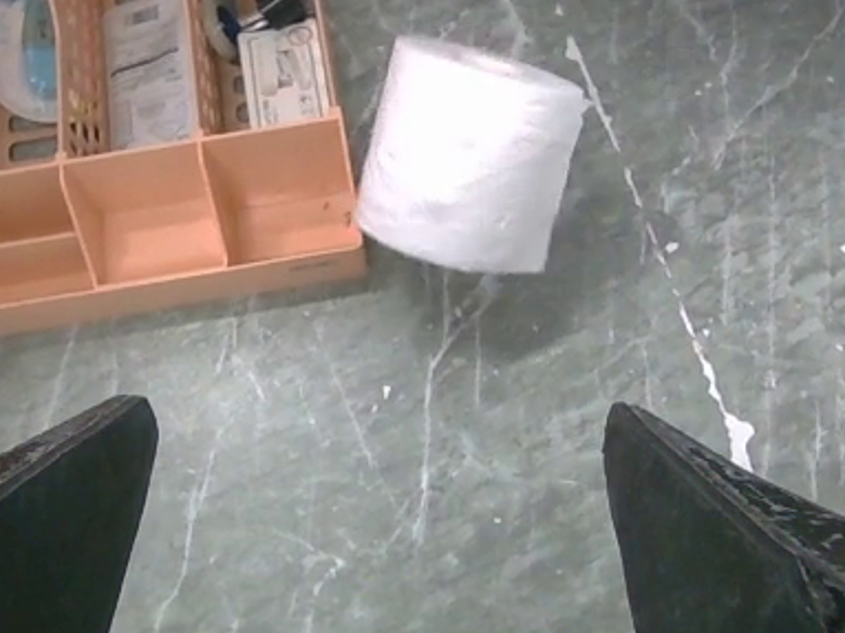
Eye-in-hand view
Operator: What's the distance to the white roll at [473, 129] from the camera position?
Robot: ~41.6 cm
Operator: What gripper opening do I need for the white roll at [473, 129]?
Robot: ~10.0 cm
